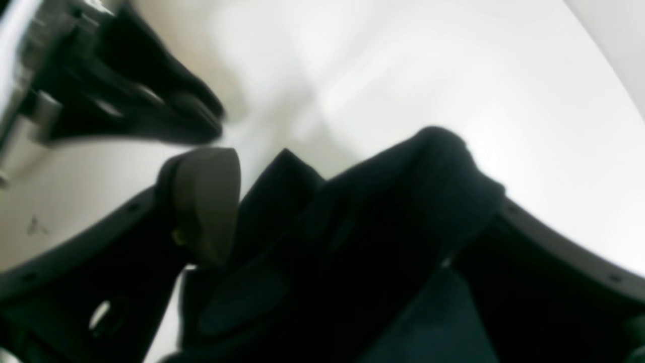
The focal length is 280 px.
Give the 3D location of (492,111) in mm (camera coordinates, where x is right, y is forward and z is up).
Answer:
(160, 261, 67)

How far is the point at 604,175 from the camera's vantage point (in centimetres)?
27.0

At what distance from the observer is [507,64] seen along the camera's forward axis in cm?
26.8

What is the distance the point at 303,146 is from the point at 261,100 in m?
0.06

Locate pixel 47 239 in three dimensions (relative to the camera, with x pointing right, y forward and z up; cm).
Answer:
(-21.9, 21.6, -4.6)

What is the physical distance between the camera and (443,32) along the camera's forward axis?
0.27m

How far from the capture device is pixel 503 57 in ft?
0.88

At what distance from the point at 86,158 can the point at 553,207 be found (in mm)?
416

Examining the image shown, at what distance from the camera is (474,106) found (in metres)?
0.26

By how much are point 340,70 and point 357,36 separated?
0.128 feet

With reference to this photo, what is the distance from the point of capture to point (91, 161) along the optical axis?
0.732 feet

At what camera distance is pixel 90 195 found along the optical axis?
0.729 ft

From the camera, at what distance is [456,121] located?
10.23 inches

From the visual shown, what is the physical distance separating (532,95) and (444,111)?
9.1cm

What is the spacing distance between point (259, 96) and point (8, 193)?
0.21 meters

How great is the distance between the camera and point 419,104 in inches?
10.26

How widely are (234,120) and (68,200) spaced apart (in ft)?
0.48

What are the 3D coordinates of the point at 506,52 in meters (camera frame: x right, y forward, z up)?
(0.180, 0.270, 0.127)
